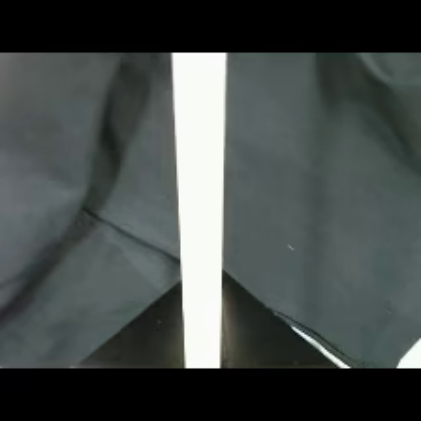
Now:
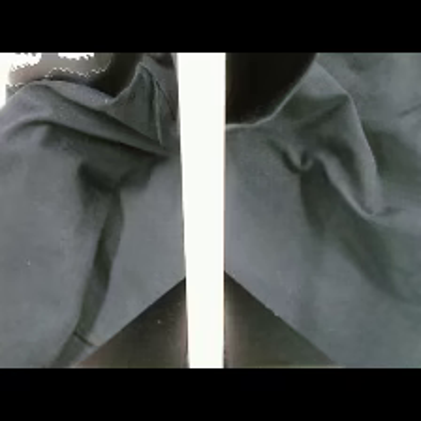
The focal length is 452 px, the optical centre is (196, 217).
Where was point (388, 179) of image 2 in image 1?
out of view
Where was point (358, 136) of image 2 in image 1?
out of view
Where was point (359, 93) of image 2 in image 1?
out of view
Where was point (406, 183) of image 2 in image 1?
out of view
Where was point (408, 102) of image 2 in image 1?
out of view
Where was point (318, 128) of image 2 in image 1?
out of view
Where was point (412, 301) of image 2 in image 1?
out of view
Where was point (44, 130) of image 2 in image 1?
out of view
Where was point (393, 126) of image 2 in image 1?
out of view
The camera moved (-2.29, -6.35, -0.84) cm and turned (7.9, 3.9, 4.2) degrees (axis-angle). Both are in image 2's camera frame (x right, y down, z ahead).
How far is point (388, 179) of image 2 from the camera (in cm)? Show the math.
Match in image 1: out of view, so can't triangulate
Estimated depth ≈ 32.8 cm
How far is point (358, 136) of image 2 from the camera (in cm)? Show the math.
Match in image 1: out of view, so can't triangulate
Estimated depth ≈ 31.6 cm
